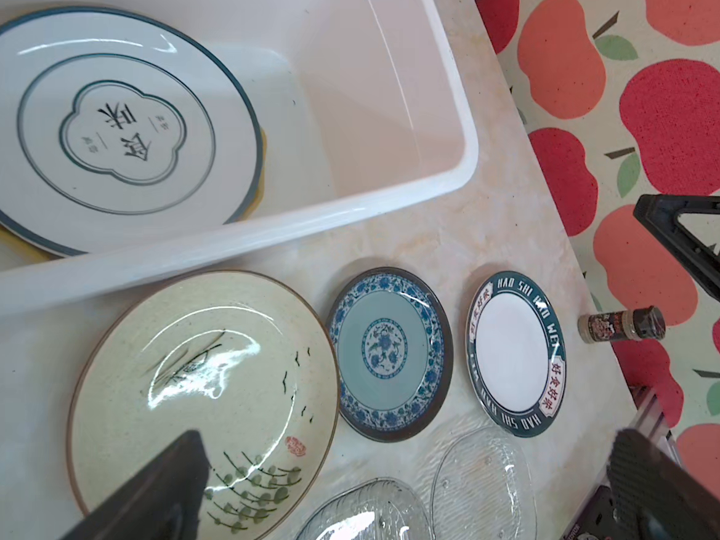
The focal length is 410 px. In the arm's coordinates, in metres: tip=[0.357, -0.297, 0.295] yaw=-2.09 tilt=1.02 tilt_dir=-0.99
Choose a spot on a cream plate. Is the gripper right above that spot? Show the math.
Cream plate: at (215, 360)
Where the gripper would land: (186, 415)
Offset right in the picture ≈ 0.013 m
Offset up in the picture ≈ 0.035 m
Picture right, in the arm's axes = (cos(yaw), sin(yaw)) = (cos(-2.09), sin(-2.09)) = (-0.496, -0.868)
Picture up, in the arm's axes = (-sin(yaw), cos(yaw)) = (0.868, -0.496)
Move = offset right * picture right + offset up * picture up = 0.013 * (-0.496, -0.868) + 0.035 * (0.868, -0.496) = (0.024, -0.029) m
Target = tip + move = (0.357, -0.297) + (0.024, -0.029) = (0.381, -0.326) m
Distance to move = sqrt(0.024^2 + (-0.029)^2) = 0.038 m
Lined up (within 0.02 m)? 0.038 >= 0.02, so no
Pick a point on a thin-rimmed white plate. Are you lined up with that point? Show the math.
Thin-rimmed white plate: at (105, 139)
Where the gripper would land: (186, 415)
Offset right in the picture ≈ -0.090 m
Offset up in the picture ≈ 0.169 m
Picture right, in the arm's axes = (cos(yaw), sin(yaw)) = (cos(-2.09), sin(-2.09)) = (-0.496, -0.868)
Picture up, in the arm's axes = (-sin(yaw), cos(yaw)) = (0.868, -0.496)
Move = offset right * picture right + offset up * picture up = -0.090 * (-0.496, -0.868) + 0.169 * (0.868, -0.496) = (0.191, -0.006) m
Target = tip + move = (0.357, -0.297) + (0.191, -0.006) = (0.548, -0.303) m
Distance to move = sqrt(0.191^2 + (-0.006)^2) = 0.191 m
Lined up (within 0.02 m)? 0.191 >= 0.02, so no
